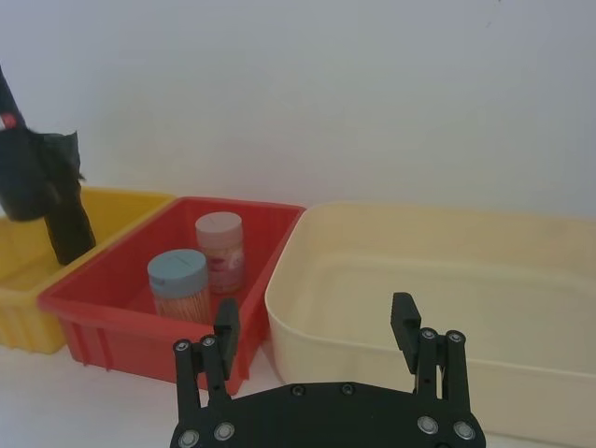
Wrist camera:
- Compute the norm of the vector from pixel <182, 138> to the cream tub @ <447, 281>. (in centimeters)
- About 41.3cm
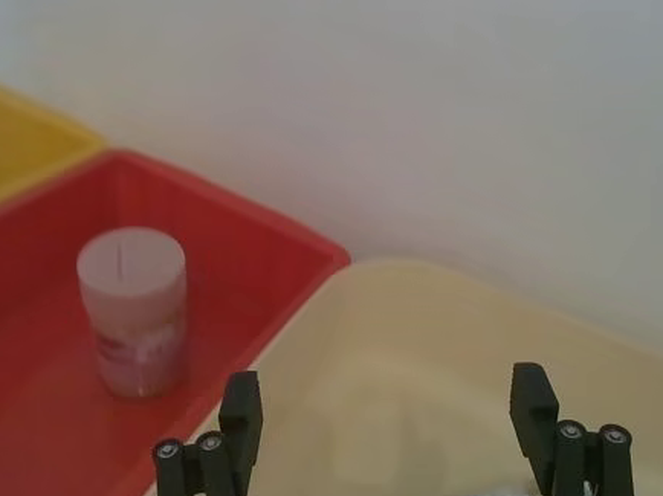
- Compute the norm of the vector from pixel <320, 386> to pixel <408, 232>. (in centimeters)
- About 12.6cm
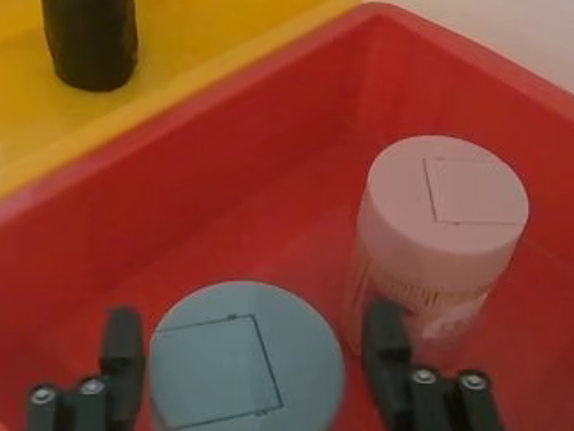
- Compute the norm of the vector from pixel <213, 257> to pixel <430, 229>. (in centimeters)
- About 11.2cm
